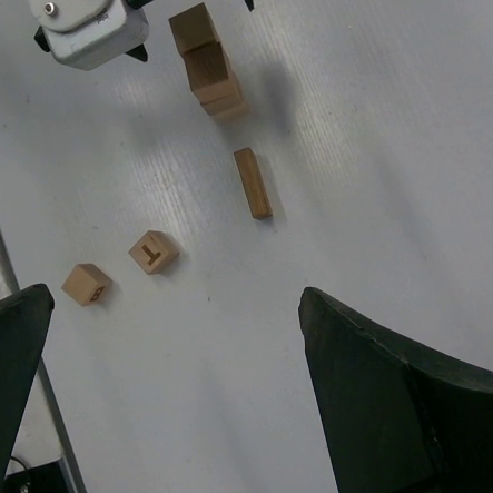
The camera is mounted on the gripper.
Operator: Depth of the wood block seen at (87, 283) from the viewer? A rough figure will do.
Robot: 42 cm from the camera.
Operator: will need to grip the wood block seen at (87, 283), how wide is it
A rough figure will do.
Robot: Around 4 cm, I'd say.
